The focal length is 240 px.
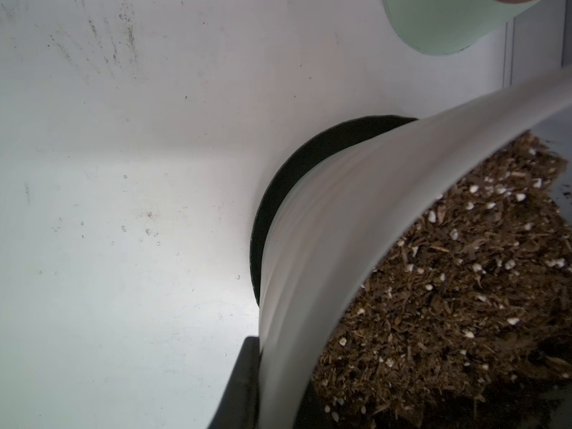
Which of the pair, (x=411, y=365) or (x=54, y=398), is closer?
(x=411, y=365)

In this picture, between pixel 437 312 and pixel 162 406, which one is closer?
pixel 437 312

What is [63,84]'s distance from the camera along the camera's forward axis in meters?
0.191

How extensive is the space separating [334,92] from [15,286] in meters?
0.338

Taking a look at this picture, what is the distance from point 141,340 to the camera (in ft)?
0.750

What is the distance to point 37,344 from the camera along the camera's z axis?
0.220 m

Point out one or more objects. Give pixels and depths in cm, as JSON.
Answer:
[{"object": "soil", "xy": [471, 277], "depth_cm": 15.2}]

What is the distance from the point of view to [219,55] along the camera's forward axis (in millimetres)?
200

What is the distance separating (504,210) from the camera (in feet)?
0.449

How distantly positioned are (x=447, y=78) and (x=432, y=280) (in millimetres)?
174

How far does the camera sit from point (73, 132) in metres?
0.197

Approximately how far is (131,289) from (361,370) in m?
0.207

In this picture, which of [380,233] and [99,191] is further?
[99,191]

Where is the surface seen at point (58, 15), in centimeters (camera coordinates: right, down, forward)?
(-18.8, -15.4, 18.4)

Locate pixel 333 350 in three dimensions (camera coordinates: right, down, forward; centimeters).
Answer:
(2.9, 8.0, 15.3)

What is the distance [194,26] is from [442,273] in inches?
9.96

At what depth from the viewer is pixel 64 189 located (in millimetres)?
203

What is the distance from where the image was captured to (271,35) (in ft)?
0.661
